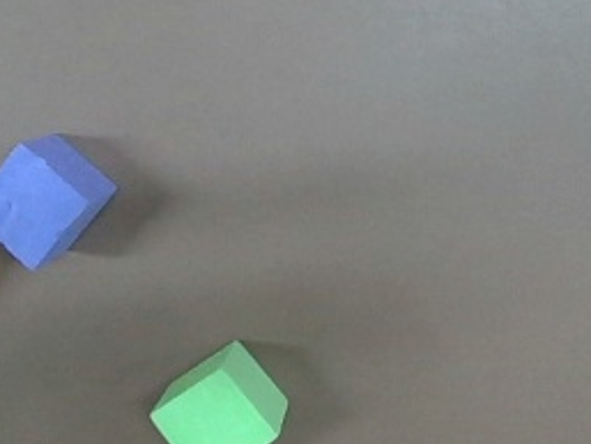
If the camera photo were rotated 180 degrees, which side of the purple block at pixel (42, 196) would the green cube at pixel (221, 412) appear on: left or right? -> Left
Should a person facing the camera turn right to look at the purple block at pixel (42, 196)? -> Yes
